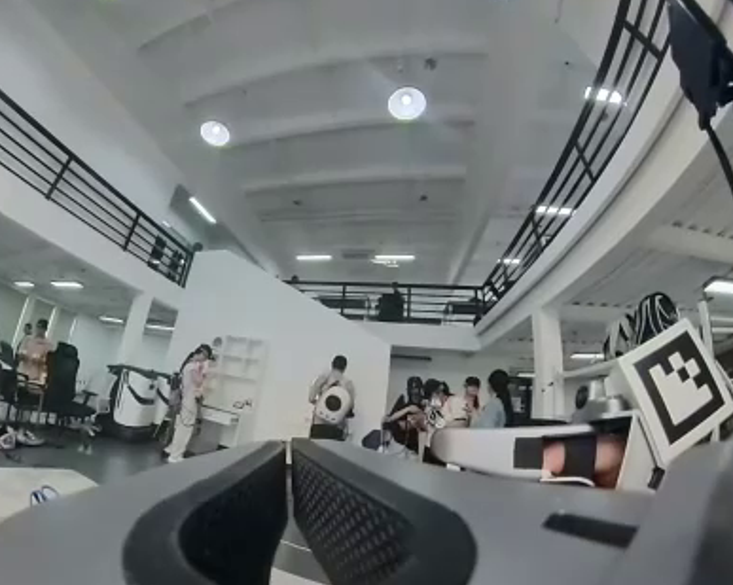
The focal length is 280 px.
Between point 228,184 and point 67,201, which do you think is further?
point 228,184

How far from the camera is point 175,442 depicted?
8.553ft

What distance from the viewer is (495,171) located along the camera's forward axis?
5.255m

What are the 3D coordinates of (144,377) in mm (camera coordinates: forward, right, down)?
(2970, -2910, 1195)

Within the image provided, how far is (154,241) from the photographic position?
4278mm

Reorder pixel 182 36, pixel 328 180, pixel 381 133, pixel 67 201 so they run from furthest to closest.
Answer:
1. pixel 328 180
2. pixel 381 133
3. pixel 182 36
4. pixel 67 201

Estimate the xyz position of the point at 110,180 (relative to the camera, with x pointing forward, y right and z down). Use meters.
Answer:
(3.002, -3.739, -1.779)

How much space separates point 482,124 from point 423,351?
4.378 m

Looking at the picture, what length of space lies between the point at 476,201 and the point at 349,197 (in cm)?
282.9

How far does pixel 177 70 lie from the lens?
3.454 metres

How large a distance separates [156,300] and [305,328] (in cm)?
266.8

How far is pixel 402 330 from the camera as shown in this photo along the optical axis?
535.0 centimetres

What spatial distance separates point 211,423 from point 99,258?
115.78 inches

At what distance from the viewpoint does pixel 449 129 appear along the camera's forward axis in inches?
198.45

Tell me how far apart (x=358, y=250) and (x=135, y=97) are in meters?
6.816

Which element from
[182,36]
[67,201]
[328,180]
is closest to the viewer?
[67,201]

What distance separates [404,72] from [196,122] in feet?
13.293

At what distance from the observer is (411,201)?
6760 mm

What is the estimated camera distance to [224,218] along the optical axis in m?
5.949

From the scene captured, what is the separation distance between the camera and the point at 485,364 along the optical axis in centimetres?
605.5

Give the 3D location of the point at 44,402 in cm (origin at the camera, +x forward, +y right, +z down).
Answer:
(158.9, -315.4, 118.0)

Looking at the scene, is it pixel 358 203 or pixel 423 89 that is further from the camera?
pixel 358 203

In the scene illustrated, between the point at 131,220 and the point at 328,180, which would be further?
the point at 328,180
